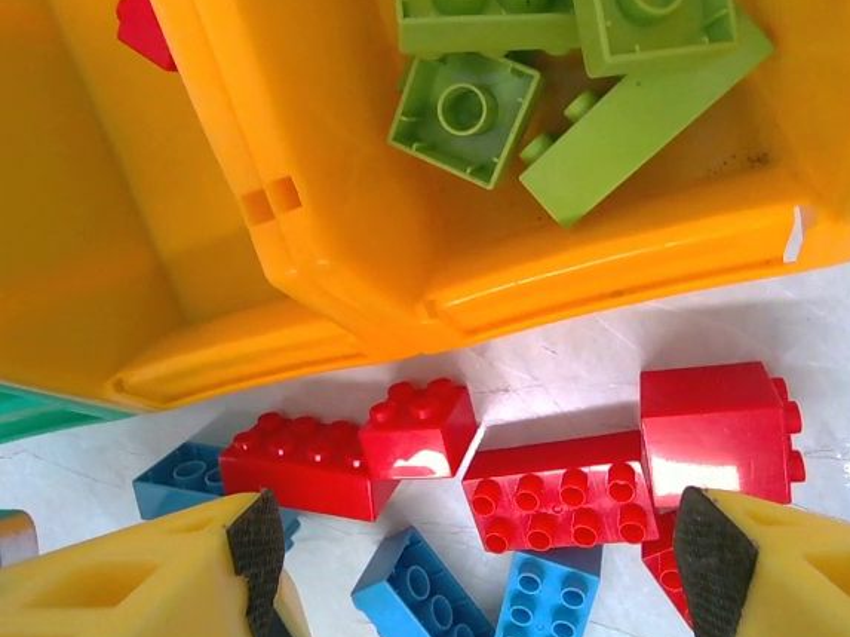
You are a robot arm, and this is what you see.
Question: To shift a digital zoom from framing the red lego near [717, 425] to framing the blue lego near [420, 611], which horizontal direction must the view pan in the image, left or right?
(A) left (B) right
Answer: (A) left

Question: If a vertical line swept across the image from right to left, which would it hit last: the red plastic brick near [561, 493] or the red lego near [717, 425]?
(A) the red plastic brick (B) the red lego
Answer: (A) the red plastic brick

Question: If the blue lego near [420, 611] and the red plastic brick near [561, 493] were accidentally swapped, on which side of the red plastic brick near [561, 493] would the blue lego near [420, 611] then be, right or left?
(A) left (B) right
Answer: (B) right

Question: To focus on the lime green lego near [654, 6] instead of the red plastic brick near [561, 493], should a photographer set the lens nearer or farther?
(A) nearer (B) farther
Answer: (A) nearer

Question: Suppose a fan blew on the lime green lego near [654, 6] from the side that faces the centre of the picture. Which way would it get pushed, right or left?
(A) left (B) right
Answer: (B) right

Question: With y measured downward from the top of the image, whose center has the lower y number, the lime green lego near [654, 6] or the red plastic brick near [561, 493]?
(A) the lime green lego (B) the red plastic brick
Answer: (A) the lime green lego

